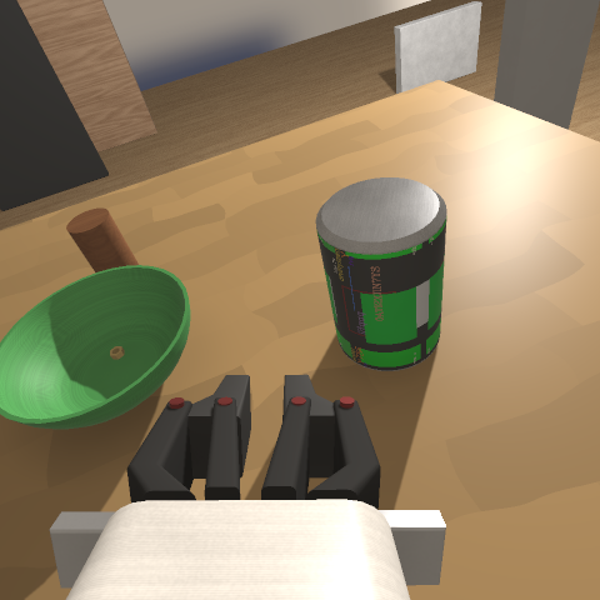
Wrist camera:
The bowl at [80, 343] within 20 inches of the fingers' ends?
Answer:
Yes.
Does the cylinder at [100, 240] appear on the left or right relative to the tool tip?
Answer:
Left.
Which of the nut and the can at [385, 270] sits nearer to my fingertips?
Answer:
The can.
With 17 inches more along my pointing direction, would I still be short of the cylinder at [100, 240]?
Answer:
No.
What planar nudge makes the fingers point straight at the point at [466, 260]?
Answer:
6.1 inches right, 0.6 inches up.
Which vertical adjustment, up or down in the camera picture, aims the jaws straight at the cylinder at [100, 240]?
Answer:
Up.
Tell me the along-axis distance from the gripper's tips to the point at [466, 260].
Answer:
8.2 inches.
In image terms, is the point at [399, 374] left of the end effector?
Answer:
No.
